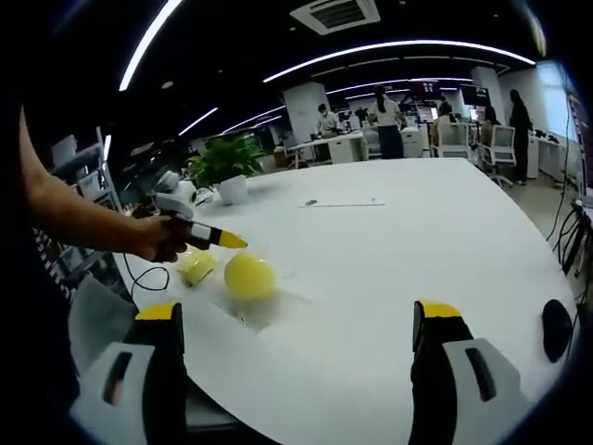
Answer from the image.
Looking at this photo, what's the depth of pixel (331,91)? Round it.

The camera is 506 centimetres from pixel (331,91).

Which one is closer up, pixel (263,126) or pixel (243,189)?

The nearer one is pixel (243,189).

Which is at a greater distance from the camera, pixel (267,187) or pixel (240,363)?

Pixel (267,187) is further.

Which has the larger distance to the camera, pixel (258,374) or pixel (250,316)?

I'd go with pixel (250,316).

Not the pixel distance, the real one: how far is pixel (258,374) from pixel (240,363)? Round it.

roughly 3 centimetres

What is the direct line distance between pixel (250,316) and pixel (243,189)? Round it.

Just about 73 centimetres.

